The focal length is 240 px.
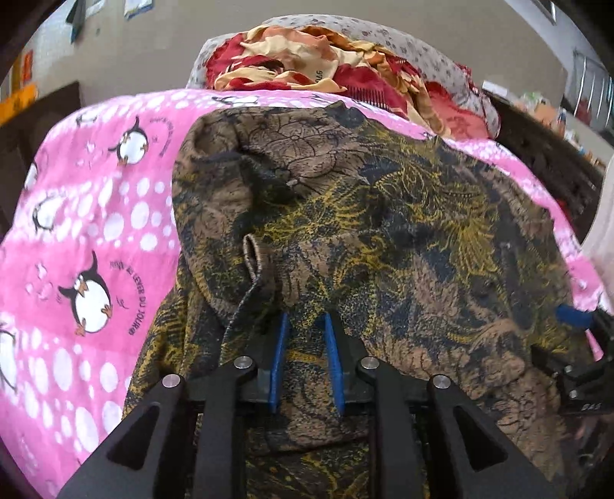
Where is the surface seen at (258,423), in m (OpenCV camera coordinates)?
(-0.020, 0.066, 0.076)

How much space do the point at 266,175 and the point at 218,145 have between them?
0.04m

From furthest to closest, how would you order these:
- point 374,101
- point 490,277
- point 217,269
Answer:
point 374,101 > point 490,277 > point 217,269

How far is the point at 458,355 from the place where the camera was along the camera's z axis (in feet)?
0.35

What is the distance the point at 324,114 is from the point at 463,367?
0.737ft

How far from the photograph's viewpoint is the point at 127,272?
0.12 m

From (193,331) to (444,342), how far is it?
0.13m

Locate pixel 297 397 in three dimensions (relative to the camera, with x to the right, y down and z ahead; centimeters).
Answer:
(-0.4, 5.8, 8.6)

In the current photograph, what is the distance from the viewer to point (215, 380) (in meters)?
0.07

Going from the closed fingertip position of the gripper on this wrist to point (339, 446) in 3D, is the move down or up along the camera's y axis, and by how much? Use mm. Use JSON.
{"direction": "down", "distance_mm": 45}

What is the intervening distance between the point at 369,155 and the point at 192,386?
7.61 inches

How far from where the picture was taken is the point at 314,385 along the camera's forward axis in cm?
9.0

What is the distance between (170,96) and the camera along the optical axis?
0.17 metres

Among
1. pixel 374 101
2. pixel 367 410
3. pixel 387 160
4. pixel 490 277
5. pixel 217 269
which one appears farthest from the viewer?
pixel 374 101

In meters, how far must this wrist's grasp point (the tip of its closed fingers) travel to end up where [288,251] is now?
0.04

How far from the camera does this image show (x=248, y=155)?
0.14 meters

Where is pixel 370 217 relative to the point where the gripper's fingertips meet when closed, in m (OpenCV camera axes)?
(0.039, -0.060, 0.009)

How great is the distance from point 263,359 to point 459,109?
104.8 centimetres

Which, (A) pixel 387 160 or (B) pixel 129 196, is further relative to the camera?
(A) pixel 387 160

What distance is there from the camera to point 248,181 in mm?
135

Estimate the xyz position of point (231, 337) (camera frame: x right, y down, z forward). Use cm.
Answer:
(-3.4, 3.5, 9.6)

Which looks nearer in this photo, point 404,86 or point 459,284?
point 459,284

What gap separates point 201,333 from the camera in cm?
9.4

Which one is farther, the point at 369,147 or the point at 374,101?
the point at 374,101

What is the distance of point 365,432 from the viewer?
0.08m

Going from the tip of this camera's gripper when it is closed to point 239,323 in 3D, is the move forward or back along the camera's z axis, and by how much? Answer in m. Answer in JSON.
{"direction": "back", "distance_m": 0.030}

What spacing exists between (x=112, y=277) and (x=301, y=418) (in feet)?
0.45
